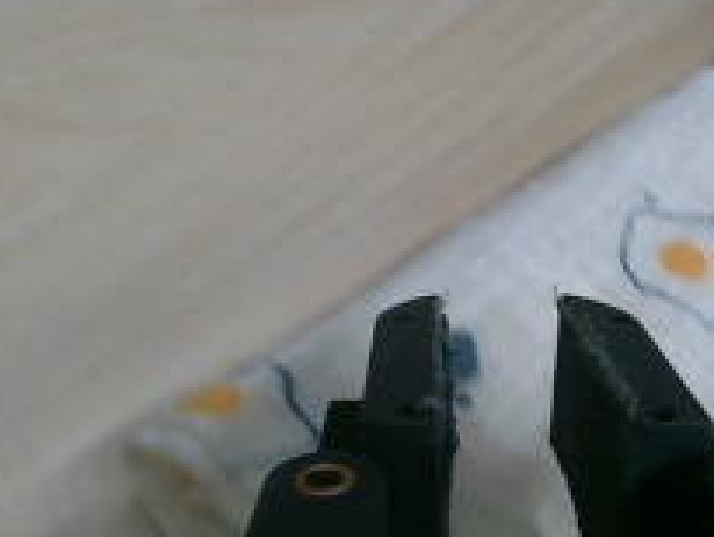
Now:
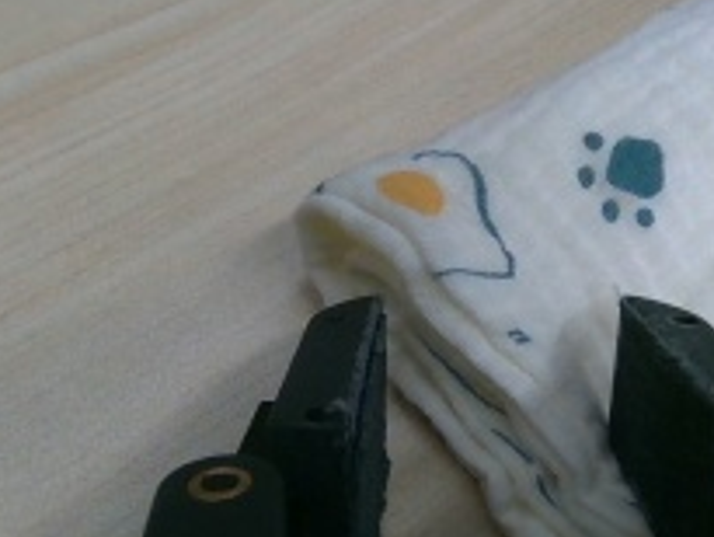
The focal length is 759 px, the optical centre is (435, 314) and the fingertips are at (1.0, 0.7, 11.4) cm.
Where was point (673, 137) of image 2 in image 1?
[484, 326]
